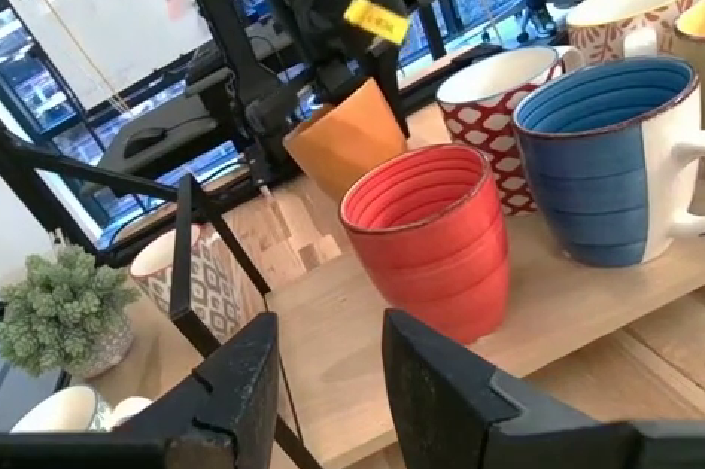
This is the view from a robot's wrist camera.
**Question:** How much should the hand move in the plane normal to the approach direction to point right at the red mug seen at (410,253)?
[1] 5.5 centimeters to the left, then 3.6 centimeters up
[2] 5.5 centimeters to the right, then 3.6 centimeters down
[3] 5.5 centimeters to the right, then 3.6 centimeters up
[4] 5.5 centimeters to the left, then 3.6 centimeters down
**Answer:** [2] 5.5 centimeters to the right, then 3.6 centimeters down

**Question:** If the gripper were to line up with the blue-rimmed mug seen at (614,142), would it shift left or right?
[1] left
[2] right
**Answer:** [2] right

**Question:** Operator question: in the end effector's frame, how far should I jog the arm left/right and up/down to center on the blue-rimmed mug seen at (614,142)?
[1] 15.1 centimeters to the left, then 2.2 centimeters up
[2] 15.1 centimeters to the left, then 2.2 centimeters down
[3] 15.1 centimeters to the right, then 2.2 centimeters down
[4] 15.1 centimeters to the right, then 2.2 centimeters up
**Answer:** [4] 15.1 centimeters to the right, then 2.2 centimeters up

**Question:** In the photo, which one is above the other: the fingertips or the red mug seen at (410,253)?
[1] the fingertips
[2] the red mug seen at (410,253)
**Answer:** [2] the red mug seen at (410,253)

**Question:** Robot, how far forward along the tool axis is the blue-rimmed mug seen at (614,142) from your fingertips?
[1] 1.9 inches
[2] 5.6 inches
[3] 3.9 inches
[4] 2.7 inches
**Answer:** [2] 5.6 inches

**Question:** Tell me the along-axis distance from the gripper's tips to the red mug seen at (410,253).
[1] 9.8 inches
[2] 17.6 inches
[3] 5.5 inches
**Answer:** [3] 5.5 inches

